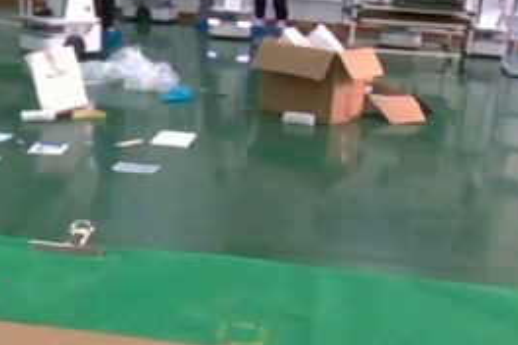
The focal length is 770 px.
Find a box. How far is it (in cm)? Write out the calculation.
Position in the image: (316, 81)
Edge pixels: (260, 78), (363, 87)
Size in the image = sqrt((363 - 260)**2 + (87 - 78)**2) = 103 px
True size ~ 55.2 cm
Depth = focal length * true size / size in the image = 770 * 55.2 / 103 = 412.7 cm
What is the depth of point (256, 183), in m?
3.279
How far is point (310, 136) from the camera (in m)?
3.876
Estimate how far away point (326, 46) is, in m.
3.936
